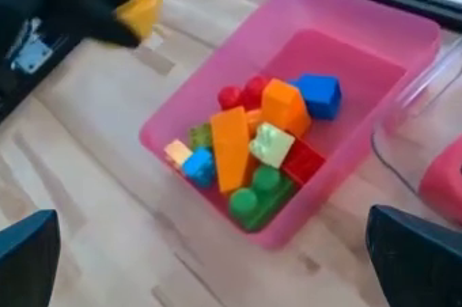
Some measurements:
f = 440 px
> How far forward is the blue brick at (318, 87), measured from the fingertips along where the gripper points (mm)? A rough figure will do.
344 millimetres.
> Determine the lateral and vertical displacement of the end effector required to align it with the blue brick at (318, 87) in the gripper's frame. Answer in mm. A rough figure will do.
124 millimetres right; 32 millimetres down.
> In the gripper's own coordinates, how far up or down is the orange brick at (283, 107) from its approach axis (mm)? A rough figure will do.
45 millimetres down.
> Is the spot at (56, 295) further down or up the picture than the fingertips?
Down.
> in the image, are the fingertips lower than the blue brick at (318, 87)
Yes.
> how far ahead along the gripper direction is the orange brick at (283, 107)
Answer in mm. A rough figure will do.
312 millimetres.
